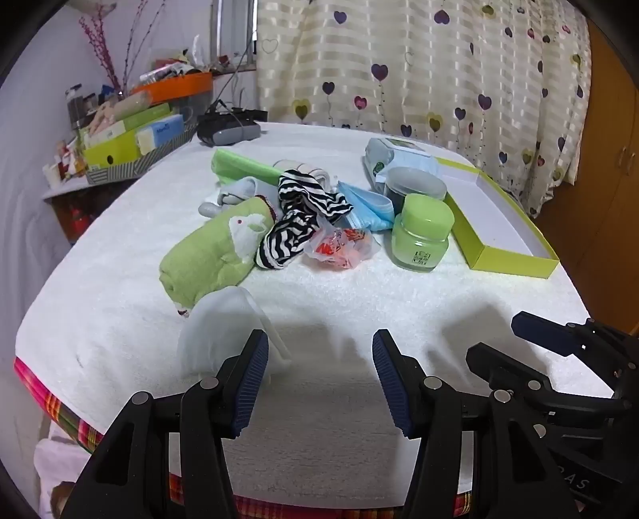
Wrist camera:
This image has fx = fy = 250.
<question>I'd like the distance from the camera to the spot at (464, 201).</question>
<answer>34.3 cm</answer>
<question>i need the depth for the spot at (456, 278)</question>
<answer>22.0 cm</answer>
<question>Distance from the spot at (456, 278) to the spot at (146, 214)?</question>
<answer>39.1 cm</answer>
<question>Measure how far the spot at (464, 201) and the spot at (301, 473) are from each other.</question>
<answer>41.3 cm</answer>
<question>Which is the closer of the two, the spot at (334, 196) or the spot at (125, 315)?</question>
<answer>the spot at (125, 315)</answer>
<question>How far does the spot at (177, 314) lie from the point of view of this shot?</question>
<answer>17.3 cm</answer>
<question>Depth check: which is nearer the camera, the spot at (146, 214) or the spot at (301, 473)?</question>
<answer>the spot at (301, 473)</answer>
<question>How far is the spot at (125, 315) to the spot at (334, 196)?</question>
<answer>23.0 cm</answer>
